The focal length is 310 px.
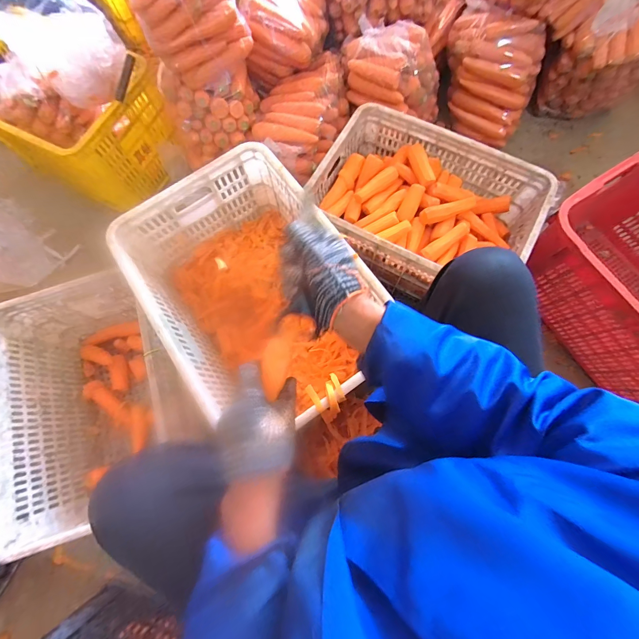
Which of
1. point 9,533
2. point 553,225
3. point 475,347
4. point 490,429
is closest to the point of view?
point 490,429

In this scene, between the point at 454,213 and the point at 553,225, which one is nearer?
the point at 553,225

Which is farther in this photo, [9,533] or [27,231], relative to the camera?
[27,231]

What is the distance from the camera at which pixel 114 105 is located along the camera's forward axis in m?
0.842

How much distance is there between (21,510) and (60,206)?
3.261ft

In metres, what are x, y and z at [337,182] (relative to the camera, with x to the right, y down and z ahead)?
(0.050, -0.384, 0.881)

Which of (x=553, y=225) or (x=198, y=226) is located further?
(x=198, y=226)

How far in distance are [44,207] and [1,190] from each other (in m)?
0.225

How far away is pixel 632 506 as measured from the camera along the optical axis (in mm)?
185

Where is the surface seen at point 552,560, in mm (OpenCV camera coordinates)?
(126, 131, 170)

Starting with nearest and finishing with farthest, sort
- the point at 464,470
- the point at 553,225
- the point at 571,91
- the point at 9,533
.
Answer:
the point at 464,470
the point at 9,533
the point at 553,225
the point at 571,91

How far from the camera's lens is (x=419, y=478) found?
273 mm

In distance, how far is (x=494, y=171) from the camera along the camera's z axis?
81.1 cm

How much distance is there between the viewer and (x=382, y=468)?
39.4 centimetres

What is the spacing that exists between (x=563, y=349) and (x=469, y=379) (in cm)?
79.6

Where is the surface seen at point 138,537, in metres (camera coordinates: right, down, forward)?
(-0.232, 0.279, 0.401)

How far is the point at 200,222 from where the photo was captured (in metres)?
0.867

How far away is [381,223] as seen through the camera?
32.75 inches

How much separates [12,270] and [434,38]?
5.204 feet

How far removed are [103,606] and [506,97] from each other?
1806 mm

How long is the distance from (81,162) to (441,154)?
3.214 feet

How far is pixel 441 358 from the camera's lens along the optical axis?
0.333m

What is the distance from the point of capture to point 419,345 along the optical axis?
0.333m
